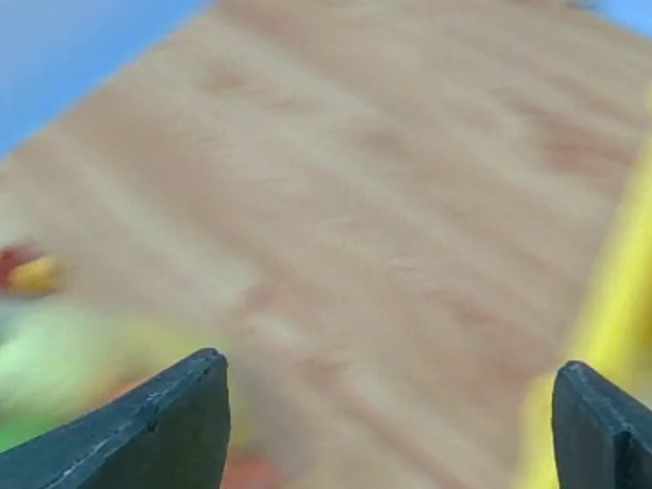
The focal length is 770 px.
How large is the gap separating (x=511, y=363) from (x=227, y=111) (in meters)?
0.370

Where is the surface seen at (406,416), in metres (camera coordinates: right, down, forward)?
(0.057, 0.121, 0.529)

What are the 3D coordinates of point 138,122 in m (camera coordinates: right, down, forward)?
(-0.175, -0.115, 0.760)

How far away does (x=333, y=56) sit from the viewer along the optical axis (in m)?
0.757

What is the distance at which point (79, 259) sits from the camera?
2.224ft

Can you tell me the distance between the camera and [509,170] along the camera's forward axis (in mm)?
631

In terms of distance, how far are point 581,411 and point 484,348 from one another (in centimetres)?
44.1

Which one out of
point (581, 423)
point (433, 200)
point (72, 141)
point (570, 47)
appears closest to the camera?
point (581, 423)

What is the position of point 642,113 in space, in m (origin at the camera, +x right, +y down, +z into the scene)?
(0.272, -0.113, 0.635)

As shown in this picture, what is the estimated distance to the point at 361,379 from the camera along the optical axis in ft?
1.818

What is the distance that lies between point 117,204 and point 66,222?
0.151 ft

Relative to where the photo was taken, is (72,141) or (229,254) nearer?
(229,254)

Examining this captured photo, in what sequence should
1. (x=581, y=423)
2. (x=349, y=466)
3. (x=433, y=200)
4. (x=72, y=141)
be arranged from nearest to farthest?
(x=581, y=423)
(x=349, y=466)
(x=433, y=200)
(x=72, y=141)

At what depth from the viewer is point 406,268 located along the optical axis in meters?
0.599

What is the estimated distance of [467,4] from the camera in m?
0.760

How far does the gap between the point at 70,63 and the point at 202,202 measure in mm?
262

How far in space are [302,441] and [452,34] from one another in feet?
1.378

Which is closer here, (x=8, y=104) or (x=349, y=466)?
(x=349, y=466)

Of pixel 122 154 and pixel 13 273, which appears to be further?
pixel 122 154

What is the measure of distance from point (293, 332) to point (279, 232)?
3.82 inches

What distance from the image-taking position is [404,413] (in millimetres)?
531

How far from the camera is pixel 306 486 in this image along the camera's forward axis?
518mm

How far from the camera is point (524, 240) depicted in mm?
589
